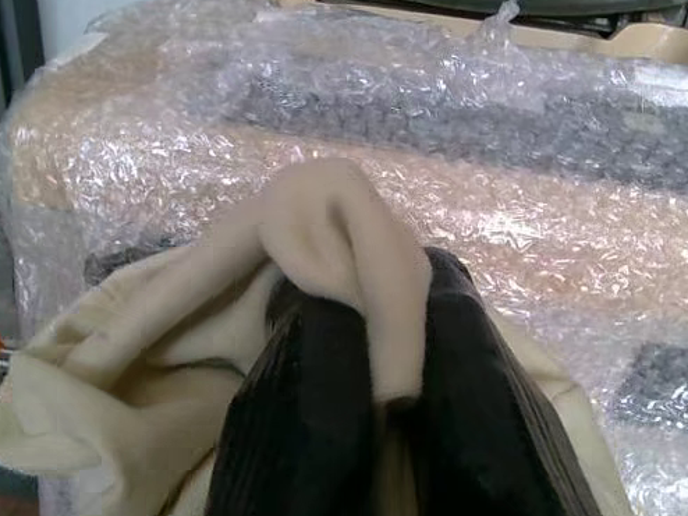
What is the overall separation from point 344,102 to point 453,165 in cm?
5.7

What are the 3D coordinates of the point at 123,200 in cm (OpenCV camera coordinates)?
(-10.5, -2.8, 26.4)

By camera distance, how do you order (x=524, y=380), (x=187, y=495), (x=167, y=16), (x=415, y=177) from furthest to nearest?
(x=167, y=16), (x=415, y=177), (x=187, y=495), (x=524, y=380)

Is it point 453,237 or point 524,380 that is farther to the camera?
point 453,237

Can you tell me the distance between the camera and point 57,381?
0.08 meters

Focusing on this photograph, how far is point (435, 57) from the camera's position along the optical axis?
26.2cm

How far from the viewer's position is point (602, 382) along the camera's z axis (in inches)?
10.77

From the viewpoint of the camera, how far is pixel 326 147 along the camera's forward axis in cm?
25.0

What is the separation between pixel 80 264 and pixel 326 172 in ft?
0.81

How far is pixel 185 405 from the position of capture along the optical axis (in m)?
0.09

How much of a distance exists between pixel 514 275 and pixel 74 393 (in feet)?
0.68

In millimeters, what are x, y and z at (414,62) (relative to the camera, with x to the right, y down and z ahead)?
(33, -92, 261)

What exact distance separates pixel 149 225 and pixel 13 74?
2.253ft

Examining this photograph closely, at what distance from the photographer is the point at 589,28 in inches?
21.63

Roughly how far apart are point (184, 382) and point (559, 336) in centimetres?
21.4

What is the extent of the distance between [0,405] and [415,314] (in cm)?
6.6

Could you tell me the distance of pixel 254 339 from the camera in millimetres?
90

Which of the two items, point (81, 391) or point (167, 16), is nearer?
point (81, 391)

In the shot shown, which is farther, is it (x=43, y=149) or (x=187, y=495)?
(x=43, y=149)

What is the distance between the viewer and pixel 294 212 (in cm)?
7.5

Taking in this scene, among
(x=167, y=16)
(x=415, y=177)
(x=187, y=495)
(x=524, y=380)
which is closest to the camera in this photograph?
(x=524, y=380)

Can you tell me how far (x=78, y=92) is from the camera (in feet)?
0.86

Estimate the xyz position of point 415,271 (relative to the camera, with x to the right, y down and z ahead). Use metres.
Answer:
(0.009, 0.002, 0.069)
